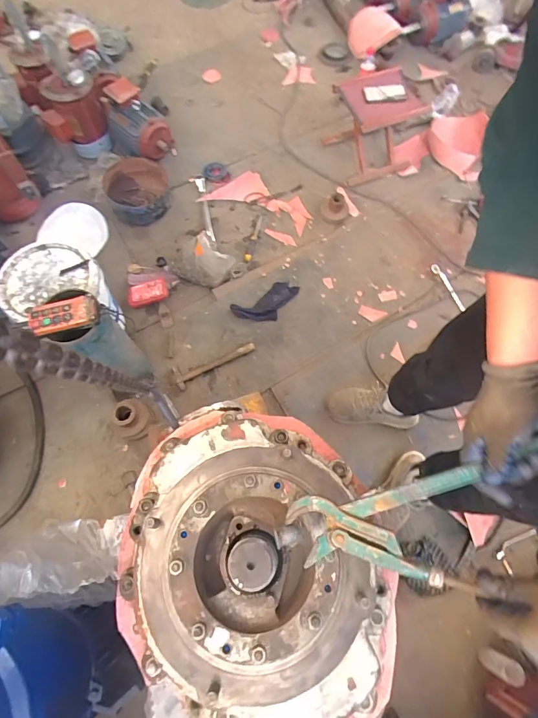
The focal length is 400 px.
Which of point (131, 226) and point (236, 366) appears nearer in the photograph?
point (236, 366)

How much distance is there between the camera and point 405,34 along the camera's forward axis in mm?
1967

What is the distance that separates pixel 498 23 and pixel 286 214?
1.658 m

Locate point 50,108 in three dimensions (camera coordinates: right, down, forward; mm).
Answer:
(-830, -951, 1503)

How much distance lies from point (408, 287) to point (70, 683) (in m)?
1.447

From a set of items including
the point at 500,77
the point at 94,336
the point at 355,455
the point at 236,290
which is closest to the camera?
the point at 94,336

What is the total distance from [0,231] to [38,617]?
1.328m

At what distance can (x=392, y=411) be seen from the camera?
1216 mm

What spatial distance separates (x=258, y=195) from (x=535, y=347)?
1388 millimetres

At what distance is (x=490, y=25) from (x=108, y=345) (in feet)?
8.231

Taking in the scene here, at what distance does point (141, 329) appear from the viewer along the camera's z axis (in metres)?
1.391

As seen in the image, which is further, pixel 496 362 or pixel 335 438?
pixel 335 438

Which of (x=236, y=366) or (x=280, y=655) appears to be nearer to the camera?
(x=280, y=655)

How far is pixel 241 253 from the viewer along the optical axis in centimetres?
149.0

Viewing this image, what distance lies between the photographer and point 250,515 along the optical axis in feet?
2.009

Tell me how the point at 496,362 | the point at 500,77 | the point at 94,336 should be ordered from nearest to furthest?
the point at 496,362
the point at 94,336
the point at 500,77

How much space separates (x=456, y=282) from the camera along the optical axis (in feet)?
4.841

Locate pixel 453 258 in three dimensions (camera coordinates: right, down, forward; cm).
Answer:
(70.6, -38.4, 151.0)

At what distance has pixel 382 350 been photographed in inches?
55.07

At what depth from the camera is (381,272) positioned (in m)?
1.506

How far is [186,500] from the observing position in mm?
622

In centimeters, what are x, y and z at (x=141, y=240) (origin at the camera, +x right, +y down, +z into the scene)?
(-49.5, -46.0, 154.1)

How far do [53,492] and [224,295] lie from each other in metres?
0.850
